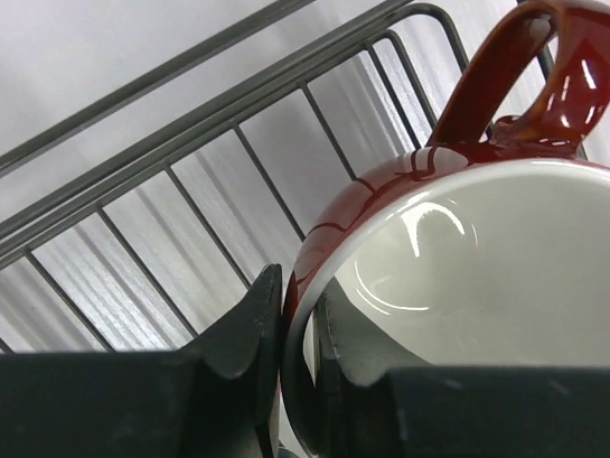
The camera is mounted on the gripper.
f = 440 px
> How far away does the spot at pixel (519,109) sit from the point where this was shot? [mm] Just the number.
215
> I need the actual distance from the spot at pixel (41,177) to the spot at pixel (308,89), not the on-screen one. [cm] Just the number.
11.5
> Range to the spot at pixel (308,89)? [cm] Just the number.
18.6
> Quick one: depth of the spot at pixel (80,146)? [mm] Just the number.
172
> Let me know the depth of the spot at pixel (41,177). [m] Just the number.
0.172
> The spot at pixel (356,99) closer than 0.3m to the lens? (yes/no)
Yes.
